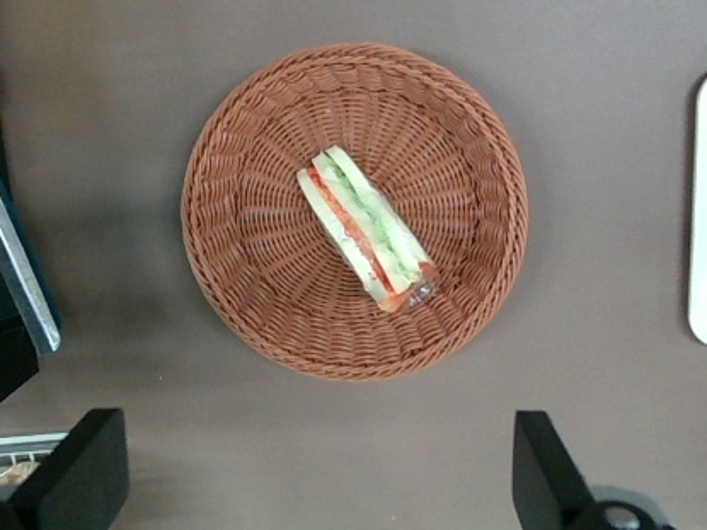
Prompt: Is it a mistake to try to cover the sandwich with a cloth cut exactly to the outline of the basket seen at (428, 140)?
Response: no

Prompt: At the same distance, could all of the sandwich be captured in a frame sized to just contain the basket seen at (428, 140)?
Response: yes

